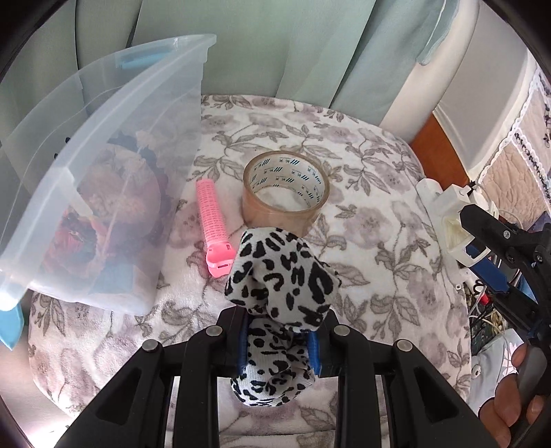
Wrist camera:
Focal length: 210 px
Query: What is the distance between the camera and the point at x=190, y=281, in millimeters?
Result: 187 mm.
Query: In this picture, how far from the camera is the point at x=276, y=178, in millimeters?
Result: 246 mm.
Query: Out of the point at x=146, y=106 and the point at x=311, y=192, which one is the farther away?
Result: The point at x=311, y=192.
Query: So how far away from us is the point at x=390, y=160 in this picture, in millimeters?
Result: 335 mm.
